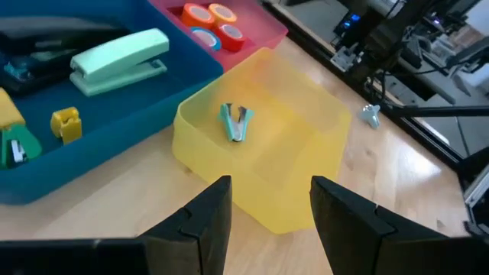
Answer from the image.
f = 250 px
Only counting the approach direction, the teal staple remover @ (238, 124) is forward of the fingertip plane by twenty-three centimetres.
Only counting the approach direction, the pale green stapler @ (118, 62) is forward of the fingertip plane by twenty centimetres.
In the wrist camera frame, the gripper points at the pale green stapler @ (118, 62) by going up.
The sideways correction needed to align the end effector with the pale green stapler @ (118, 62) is sixteen centimetres to the left.
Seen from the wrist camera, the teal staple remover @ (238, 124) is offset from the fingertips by two centimetres to the left.
